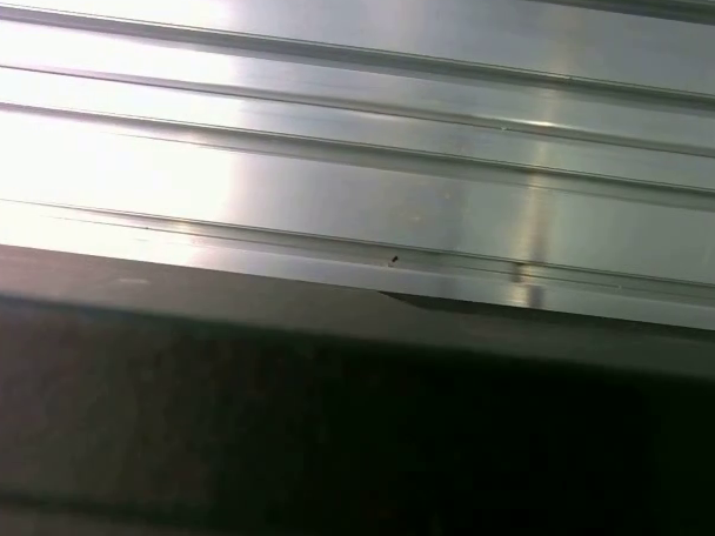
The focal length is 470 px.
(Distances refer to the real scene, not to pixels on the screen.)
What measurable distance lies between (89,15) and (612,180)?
224 mm

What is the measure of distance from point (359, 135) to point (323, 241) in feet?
0.15

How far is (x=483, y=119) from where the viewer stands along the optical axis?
0.19m

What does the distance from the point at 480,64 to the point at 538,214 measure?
66 millimetres

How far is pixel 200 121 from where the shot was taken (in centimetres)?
19.0

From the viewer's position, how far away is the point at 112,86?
189mm

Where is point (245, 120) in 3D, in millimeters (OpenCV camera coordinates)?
(-46, -60, 190)

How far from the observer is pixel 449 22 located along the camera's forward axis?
18.6 cm

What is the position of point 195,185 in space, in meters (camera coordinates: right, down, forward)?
(-0.066, -0.034, 0.191)

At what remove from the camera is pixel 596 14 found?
7.34 inches

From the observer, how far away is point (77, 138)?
190 mm

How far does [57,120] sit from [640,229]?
0.807 ft

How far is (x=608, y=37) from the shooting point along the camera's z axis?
0.611 feet

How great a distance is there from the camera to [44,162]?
190mm

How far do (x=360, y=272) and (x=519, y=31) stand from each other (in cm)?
11.7

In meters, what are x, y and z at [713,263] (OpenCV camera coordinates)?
(0.150, -0.002, 0.194)

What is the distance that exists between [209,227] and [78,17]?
0.10m

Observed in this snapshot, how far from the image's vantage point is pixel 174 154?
0.627 ft
